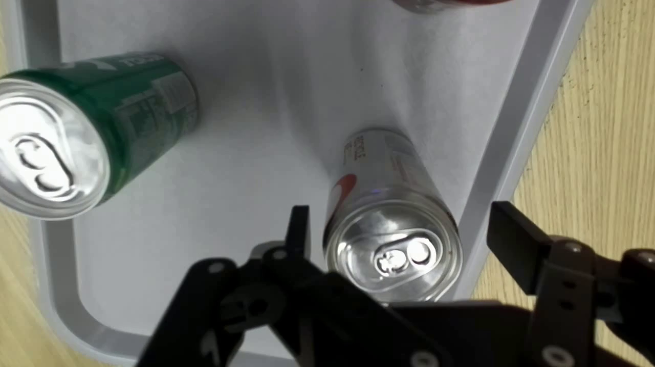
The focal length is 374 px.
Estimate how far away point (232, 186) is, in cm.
25.3
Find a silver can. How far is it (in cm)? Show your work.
Pixel: (394, 220)
Opposite edges: (328, 218), (449, 211)
Span in the image = √((449 − 328)² + (218 − 211)²) = 121 px
True span ≈ 4.8 cm
Depth = focal length × true span / span in the image = 374 × 4.8 / 121 = 14.8 cm
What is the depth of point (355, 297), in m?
0.088
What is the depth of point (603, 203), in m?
0.252
